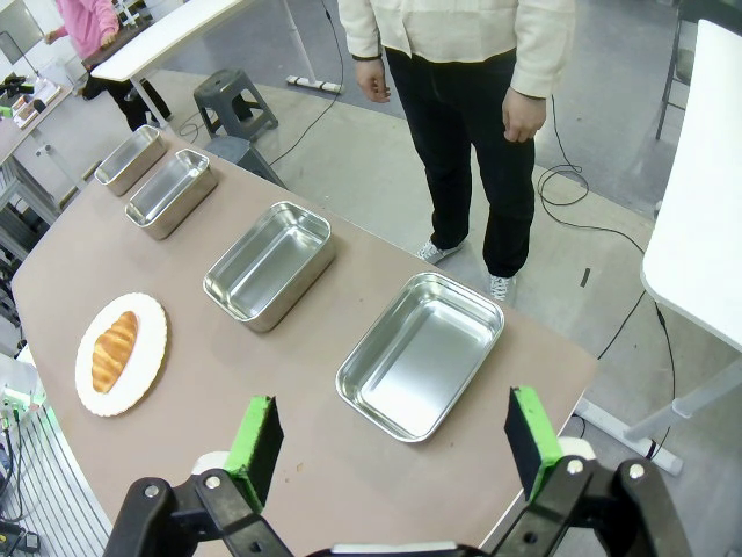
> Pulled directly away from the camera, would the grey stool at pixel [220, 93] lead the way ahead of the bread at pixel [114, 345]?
Yes.
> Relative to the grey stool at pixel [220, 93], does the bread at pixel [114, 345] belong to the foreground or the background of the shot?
The foreground.
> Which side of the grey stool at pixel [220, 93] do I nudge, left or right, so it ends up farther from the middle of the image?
Right.
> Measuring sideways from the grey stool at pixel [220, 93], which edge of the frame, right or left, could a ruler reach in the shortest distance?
Left.
